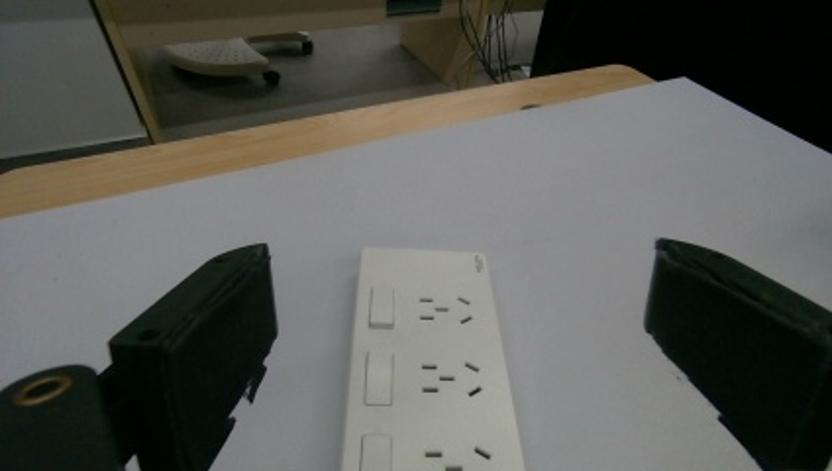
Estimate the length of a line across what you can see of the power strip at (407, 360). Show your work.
Physical size ≈ 8.2 cm
Opposite edges: (352, 360), (503, 360)
Apparent size = 503 − 352 = 151 px
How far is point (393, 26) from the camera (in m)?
2.359
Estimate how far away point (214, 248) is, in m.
0.300
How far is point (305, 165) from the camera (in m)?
0.378
